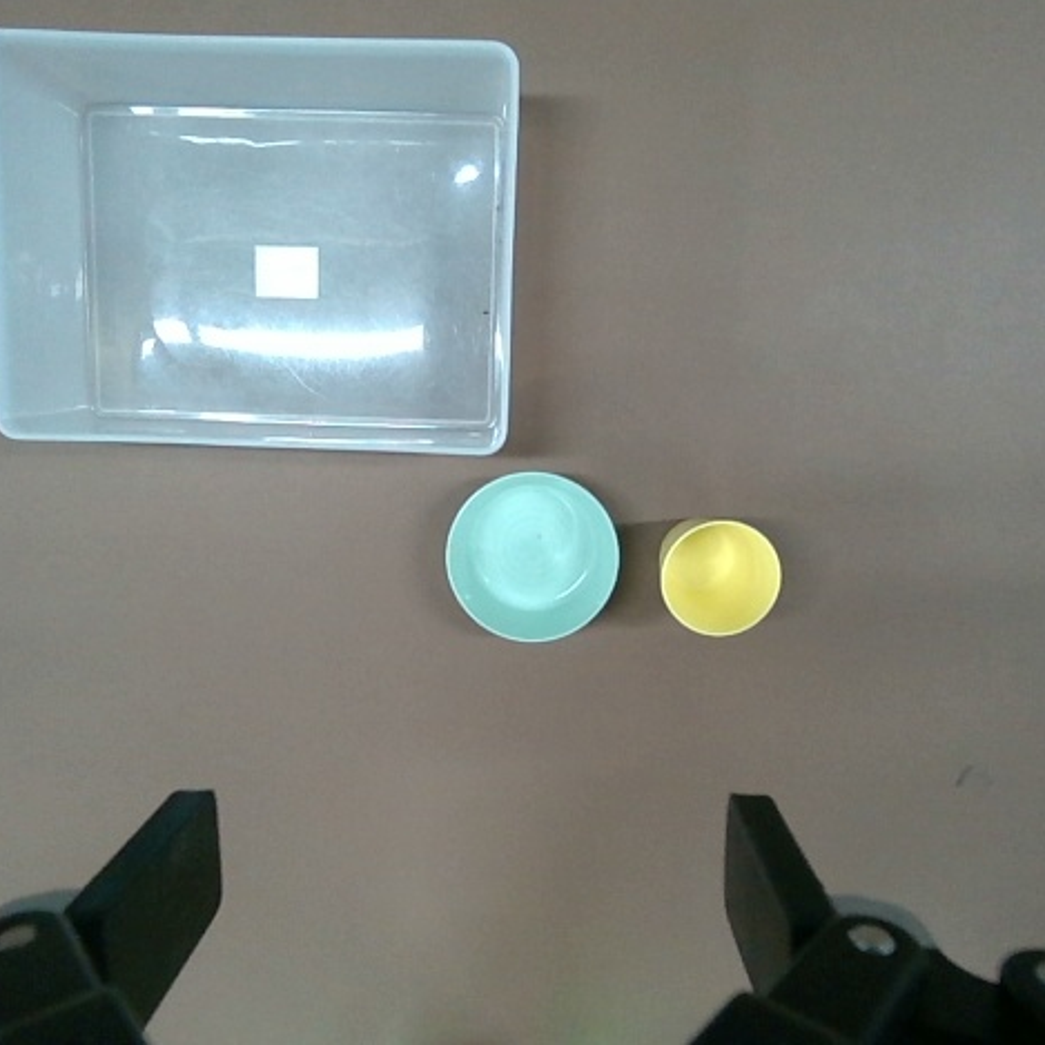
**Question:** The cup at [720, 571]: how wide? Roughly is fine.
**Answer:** 8 cm

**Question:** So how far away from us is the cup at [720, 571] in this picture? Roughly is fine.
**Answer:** 59 cm

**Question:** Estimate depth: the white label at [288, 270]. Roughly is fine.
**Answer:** 61 cm

